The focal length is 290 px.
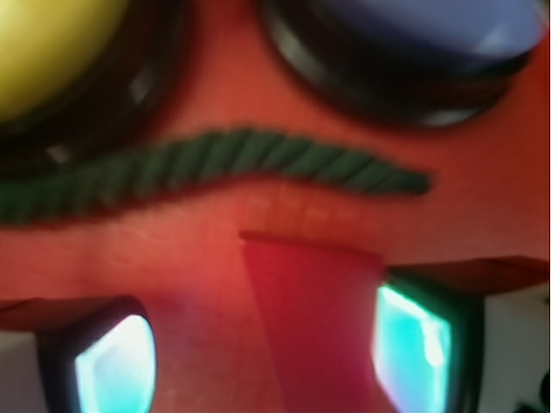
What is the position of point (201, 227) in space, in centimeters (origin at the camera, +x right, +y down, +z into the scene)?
(-1.7, 0.5, 8.1)

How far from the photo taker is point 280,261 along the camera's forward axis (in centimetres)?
8.2

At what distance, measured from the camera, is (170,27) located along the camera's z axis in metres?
0.070

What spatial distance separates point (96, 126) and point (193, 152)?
0.024 m

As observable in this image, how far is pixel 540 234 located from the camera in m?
0.087

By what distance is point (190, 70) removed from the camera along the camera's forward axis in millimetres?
84

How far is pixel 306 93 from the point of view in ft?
0.280

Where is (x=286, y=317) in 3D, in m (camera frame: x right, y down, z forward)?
(0.007, 0.030, 0.081)

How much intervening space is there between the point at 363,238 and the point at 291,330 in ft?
0.111

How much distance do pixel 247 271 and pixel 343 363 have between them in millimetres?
37

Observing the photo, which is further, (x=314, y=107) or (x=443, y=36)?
(x=314, y=107)

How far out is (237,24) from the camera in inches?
3.36

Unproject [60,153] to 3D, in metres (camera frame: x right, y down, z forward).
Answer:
(-0.050, -0.014, 0.068)

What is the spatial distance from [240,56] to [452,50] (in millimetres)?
56

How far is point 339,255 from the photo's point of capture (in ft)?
0.271

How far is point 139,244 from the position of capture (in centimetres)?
7.9

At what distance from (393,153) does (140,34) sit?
76mm

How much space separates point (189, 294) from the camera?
0.261 feet

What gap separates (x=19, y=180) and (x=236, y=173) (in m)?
0.057

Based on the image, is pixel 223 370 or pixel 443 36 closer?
pixel 443 36

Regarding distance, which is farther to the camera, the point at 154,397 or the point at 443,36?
the point at 154,397
